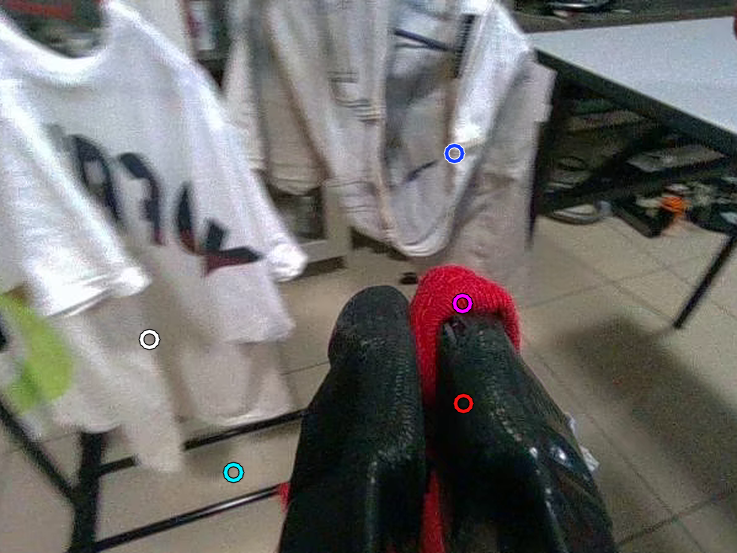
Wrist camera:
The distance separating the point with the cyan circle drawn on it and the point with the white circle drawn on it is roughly 45.3 centimeters.
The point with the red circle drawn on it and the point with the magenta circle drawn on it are 2.0 centimeters apart.
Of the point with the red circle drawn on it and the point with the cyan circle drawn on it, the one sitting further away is the point with the cyan circle drawn on it.
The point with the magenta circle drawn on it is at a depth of 7.9 centimeters.
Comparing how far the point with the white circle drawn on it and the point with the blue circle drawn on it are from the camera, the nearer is the point with the blue circle drawn on it.
